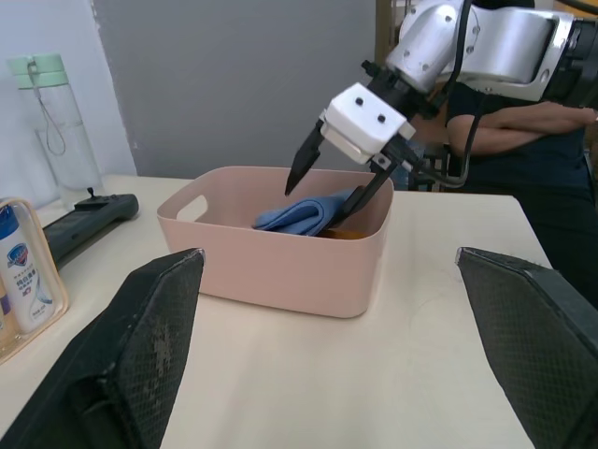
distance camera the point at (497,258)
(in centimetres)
Around 8.1 cm
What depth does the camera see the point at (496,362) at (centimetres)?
Around 8.3 cm
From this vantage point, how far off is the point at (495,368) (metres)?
Around 0.083 m
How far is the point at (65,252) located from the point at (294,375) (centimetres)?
Around 35.5 cm
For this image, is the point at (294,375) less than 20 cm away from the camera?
No
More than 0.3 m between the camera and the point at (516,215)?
Yes
